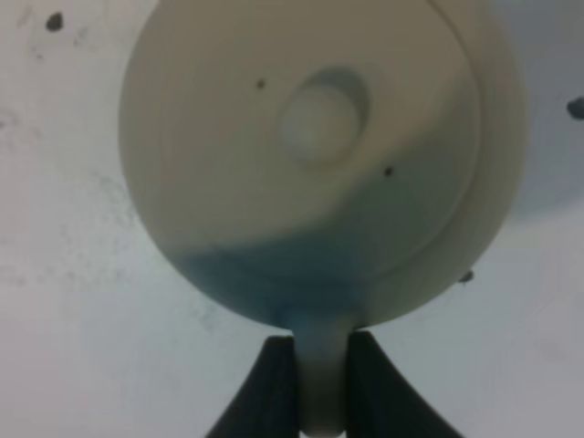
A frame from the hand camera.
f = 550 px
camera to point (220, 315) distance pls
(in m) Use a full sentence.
From the lens, point (220, 315) is about 0.216 m away.
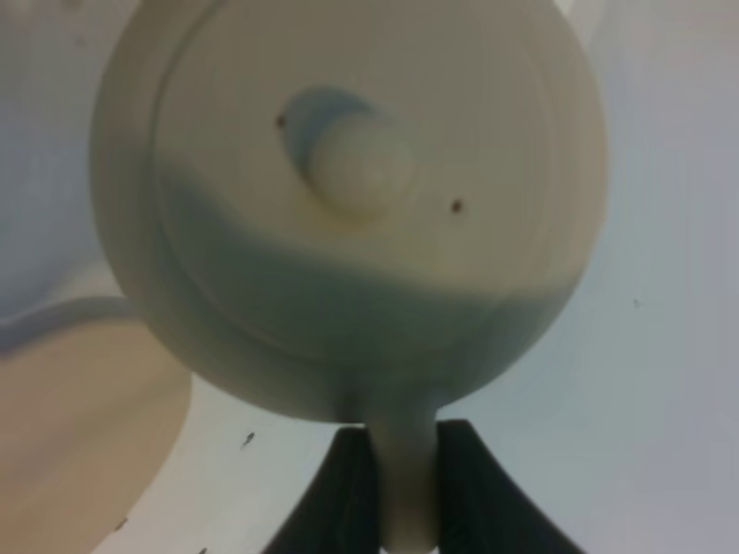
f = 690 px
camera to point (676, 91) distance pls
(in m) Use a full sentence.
From the lens, point (676, 91) is about 0.426 m away.
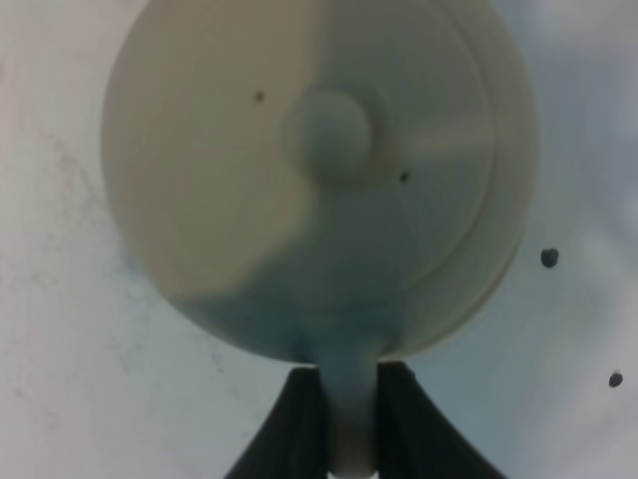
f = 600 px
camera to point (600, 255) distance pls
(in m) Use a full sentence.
From the lens, point (600, 255) is about 0.236 m away.
